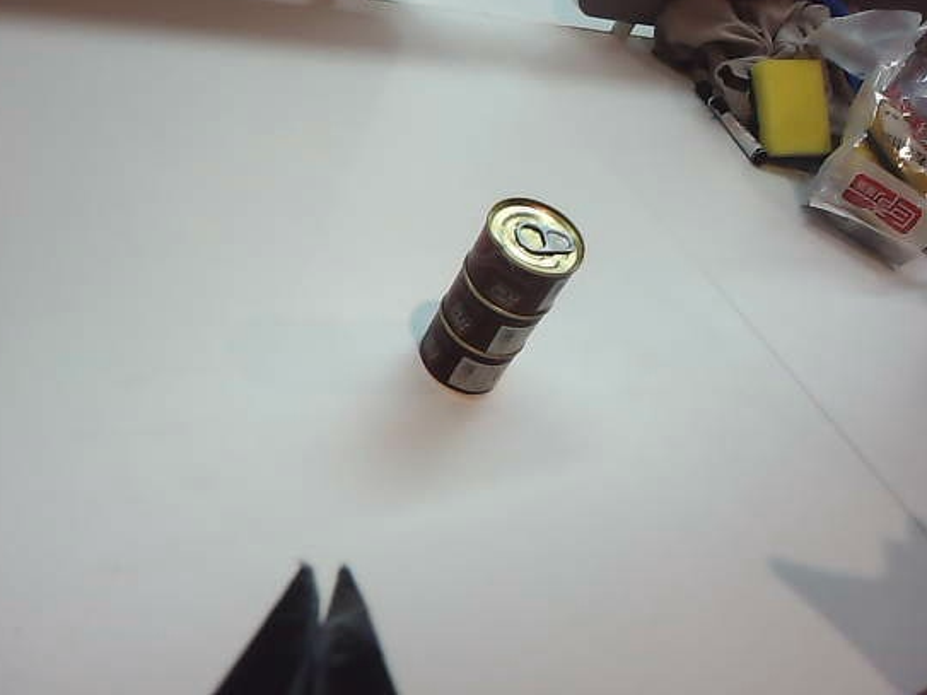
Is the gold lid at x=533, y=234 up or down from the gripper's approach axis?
Down.
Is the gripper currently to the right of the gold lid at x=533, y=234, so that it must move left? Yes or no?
No.
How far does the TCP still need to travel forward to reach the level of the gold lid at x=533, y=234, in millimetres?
298 millimetres.
